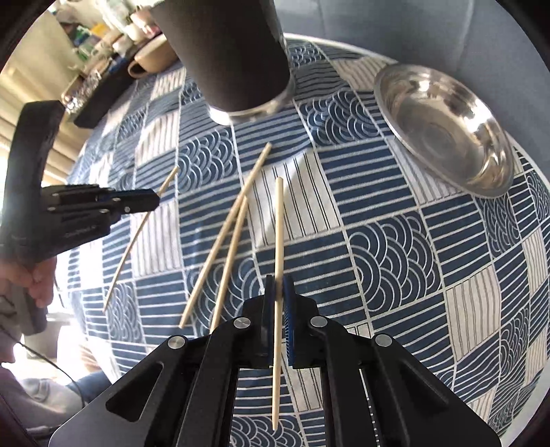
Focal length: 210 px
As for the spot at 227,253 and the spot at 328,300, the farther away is the spot at 227,253.
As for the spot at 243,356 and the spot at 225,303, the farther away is the spot at 225,303.
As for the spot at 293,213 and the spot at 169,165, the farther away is the spot at 169,165.
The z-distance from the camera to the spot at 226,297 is 16.7 cm.
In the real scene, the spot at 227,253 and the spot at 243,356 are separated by 11.5 cm, point to point.
